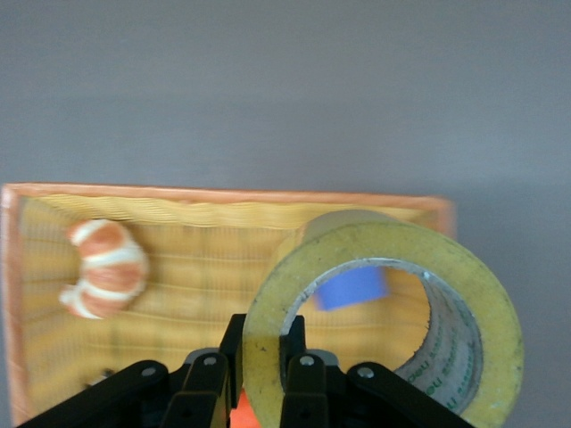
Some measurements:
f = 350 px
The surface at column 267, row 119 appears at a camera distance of 36 centimetres.
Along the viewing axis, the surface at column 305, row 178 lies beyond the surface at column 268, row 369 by 22 centimetres.
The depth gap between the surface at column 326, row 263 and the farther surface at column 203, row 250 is 23 centimetres.
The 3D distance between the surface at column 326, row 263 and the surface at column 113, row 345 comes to 33 centimetres.
